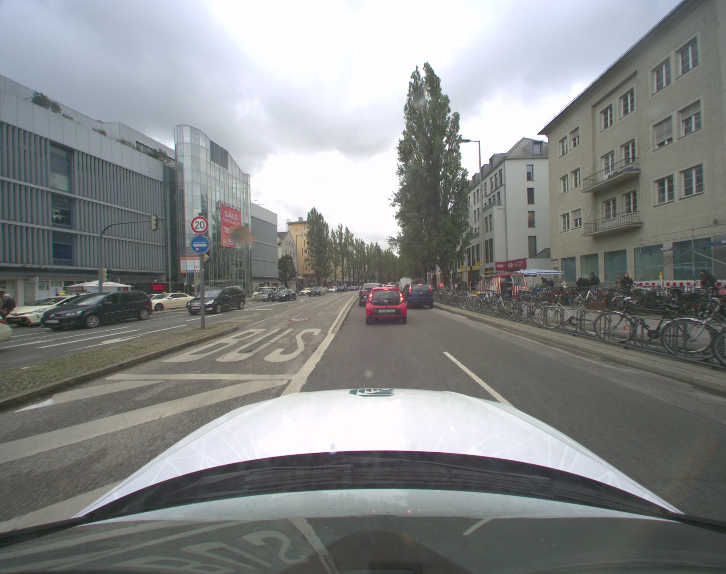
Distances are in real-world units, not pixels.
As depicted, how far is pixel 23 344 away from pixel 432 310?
16393 mm

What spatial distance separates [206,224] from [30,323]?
5.66m

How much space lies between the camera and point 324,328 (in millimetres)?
9501

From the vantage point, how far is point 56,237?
2936cm

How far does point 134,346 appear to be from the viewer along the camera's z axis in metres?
6.69

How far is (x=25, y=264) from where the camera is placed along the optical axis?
1046 inches

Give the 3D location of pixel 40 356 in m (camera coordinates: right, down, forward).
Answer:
(-8.28, 1.76, 6.86)

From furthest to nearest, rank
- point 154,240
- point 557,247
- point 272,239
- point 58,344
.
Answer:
point 272,239 > point 154,240 > point 557,247 > point 58,344

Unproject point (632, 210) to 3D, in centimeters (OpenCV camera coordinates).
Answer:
(1972, -551, 2028)

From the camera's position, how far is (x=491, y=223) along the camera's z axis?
135 feet

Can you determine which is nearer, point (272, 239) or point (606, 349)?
point (606, 349)

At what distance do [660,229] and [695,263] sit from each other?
4.02 meters

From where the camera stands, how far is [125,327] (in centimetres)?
1243

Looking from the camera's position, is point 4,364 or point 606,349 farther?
point 4,364

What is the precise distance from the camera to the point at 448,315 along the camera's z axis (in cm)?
1297

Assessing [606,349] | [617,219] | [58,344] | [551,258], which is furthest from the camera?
[551,258]

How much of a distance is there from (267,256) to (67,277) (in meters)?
37.4

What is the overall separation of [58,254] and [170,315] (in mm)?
23659

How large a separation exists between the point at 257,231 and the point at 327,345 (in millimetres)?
61943

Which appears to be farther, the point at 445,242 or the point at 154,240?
the point at 154,240

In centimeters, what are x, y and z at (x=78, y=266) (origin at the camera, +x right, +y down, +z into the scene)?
(-3296, -213, 3089)

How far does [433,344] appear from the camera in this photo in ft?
22.8

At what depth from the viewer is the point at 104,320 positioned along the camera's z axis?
42.0 feet
